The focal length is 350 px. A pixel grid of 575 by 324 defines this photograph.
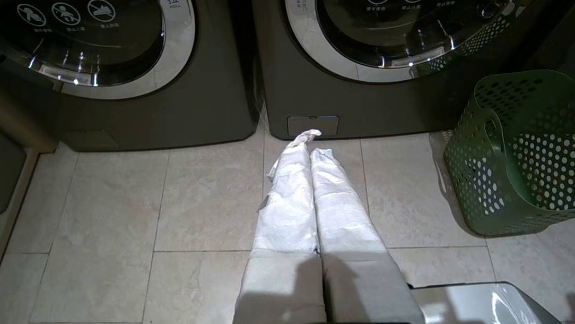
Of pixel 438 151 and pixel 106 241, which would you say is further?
pixel 438 151

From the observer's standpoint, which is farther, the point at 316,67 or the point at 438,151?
the point at 438,151

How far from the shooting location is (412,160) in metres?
1.192

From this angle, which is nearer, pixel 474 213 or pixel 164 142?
pixel 474 213

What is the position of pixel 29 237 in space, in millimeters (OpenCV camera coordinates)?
(-865, 254, 1118)

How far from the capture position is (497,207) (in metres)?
0.876

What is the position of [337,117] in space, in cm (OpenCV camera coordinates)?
(15.8, -14.3, 111.2)

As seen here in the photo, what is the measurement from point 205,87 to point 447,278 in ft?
2.915

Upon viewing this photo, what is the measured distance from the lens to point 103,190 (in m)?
1.186

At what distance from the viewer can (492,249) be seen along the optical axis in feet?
3.396

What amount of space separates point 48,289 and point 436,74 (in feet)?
4.324

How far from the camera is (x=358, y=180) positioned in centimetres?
116.0

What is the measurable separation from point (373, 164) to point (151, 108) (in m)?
0.740

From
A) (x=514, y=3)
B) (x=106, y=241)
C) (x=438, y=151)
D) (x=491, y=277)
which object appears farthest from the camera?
(x=438, y=151)

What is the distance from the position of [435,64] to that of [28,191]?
1.389 metres

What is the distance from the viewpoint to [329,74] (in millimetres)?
935

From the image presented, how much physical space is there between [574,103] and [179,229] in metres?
1.185

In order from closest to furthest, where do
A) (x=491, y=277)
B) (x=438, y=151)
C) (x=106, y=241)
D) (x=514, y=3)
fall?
(x=514, y=3), (x=491, y=277), (x=106, y=241), (x=438, y=151)

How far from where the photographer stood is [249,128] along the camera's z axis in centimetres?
120.2

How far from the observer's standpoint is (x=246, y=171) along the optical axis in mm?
1198

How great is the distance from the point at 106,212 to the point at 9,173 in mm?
348

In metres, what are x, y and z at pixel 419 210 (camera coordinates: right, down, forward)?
(0.420, 0.153, 1.105)

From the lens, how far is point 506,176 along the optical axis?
2.658 ft
